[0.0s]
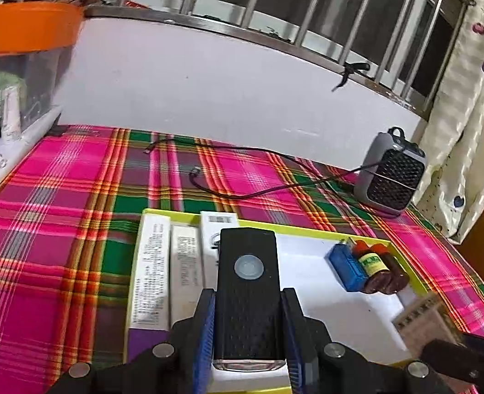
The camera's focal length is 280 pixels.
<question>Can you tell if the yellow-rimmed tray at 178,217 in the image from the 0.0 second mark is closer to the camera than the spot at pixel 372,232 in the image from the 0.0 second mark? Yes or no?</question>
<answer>Yes.</answer>
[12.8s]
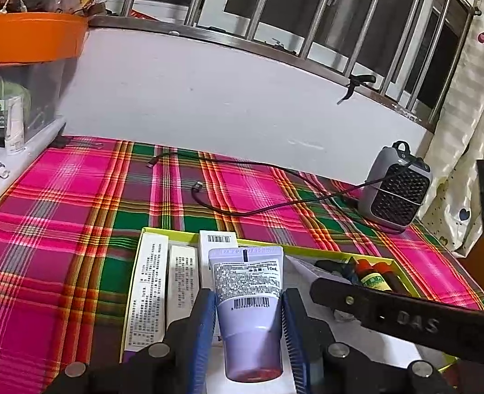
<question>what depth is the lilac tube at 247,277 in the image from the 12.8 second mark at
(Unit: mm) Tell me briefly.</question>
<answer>Roughly 123 millimetres.</answer>
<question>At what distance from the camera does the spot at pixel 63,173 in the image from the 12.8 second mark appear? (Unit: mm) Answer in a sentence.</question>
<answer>It's roughly 322 millimetres from the lens.</answer>
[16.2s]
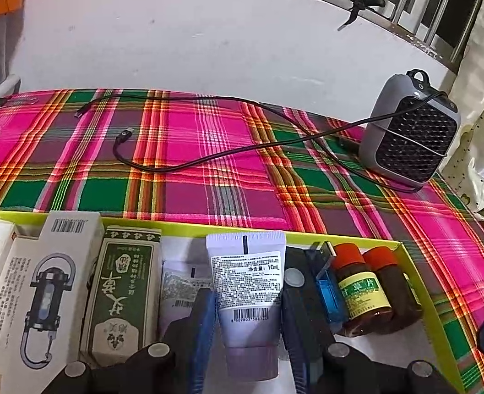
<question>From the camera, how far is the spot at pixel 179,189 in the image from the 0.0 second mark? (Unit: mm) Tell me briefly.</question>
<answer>Approximately 332 millimetres.</answer>
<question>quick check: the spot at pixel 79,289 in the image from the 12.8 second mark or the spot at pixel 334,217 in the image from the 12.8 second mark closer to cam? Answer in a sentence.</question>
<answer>The spot at pixel 79,289 in the image from the 12.8 second mark is in front.</answer>
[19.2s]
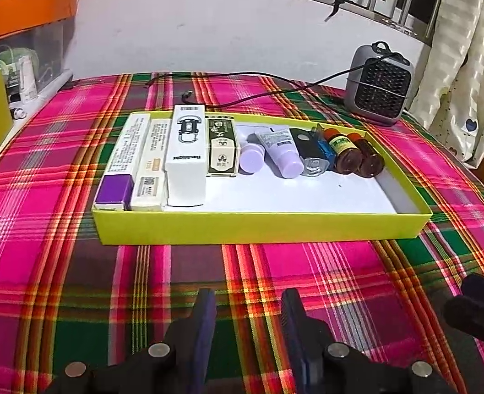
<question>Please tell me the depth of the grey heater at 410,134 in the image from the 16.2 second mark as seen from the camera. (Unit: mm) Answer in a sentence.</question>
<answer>The depth is 284 millimetres.</answer>
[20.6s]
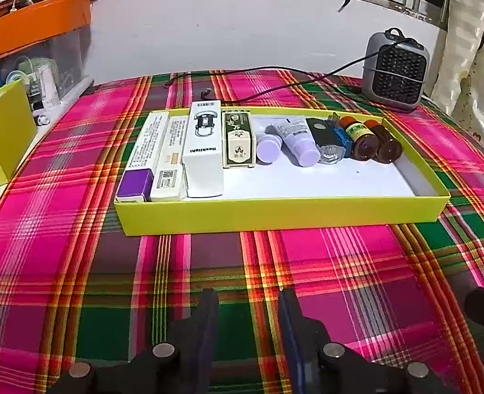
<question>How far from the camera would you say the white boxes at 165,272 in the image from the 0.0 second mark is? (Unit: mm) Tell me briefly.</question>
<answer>Roughly 171 millimetres from the viewpoint.</answer>
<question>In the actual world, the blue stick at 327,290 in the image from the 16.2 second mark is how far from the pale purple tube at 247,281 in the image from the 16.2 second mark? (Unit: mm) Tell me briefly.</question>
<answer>Just about 60 millimetres.</answer>
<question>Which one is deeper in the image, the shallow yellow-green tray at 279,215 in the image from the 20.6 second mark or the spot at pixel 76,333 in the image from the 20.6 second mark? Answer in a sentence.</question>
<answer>That's the shallow yellow-green tray at 279,215 in the image from the 20.6 second mark.</answer>
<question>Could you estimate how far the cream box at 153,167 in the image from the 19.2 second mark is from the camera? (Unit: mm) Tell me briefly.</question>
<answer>204 millimetres from the camera.</answer>
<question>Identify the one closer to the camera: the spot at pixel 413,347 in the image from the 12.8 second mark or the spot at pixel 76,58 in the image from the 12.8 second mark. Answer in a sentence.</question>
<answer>The nearer one is the spot at pixel 413,347 in the image from the 12.8 second mark.</answer>
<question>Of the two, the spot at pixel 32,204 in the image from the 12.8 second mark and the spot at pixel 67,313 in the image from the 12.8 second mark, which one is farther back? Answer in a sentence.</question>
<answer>It would be the spot at pixel 32,204 in the image from the 12.8 second mark.</answer>
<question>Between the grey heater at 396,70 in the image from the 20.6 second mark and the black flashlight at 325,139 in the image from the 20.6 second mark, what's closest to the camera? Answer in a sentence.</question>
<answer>That would be the black flashlight.</answer>
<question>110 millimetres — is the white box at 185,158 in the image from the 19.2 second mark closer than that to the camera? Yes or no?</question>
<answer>No.</answer>
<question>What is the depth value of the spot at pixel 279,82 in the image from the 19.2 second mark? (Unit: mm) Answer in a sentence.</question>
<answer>The depth is 533 millimetres.</answer>
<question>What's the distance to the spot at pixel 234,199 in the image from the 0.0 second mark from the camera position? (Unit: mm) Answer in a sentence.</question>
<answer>It's 342 millimetres away.</answer>
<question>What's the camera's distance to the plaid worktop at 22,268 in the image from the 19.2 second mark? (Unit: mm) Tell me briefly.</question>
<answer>157 millimetres.</answer>
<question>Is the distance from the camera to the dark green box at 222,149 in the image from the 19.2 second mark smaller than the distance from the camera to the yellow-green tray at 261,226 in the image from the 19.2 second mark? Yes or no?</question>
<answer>No.</answer>
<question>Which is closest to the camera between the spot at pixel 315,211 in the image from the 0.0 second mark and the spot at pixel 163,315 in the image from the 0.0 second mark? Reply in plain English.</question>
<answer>The spot at pixel 163,315 in the image from the 0.0 second mark, by the look of it.</answer>
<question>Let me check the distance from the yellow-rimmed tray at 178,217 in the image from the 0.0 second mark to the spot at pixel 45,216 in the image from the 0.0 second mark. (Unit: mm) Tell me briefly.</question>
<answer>Somewhere around 138 millimetres.</answer>
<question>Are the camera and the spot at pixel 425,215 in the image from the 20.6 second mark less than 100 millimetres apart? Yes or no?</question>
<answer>No.</answer>
